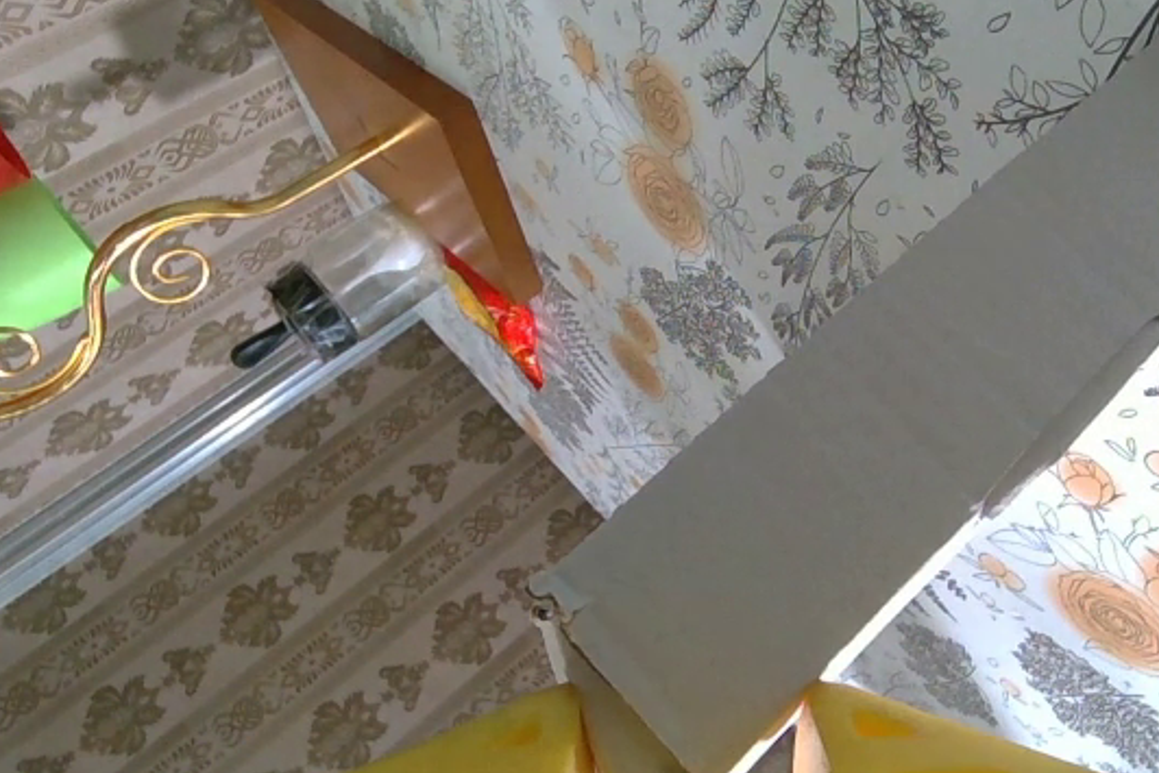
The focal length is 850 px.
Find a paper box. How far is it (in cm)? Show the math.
Position in the image: (761, 558)
Endpoints: (831, 320), (996, 502)
Apparent size = sqrt((996 - 831)^2 + (502 - 320)^2) = 246 px
Actual size ≈ 2.9 cm
Distance = focal length * actual size / apparent size = 850 * 2.9 / 246 = 10.0 cm
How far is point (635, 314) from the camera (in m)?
0.385
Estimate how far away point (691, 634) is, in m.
0.088
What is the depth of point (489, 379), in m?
0.773
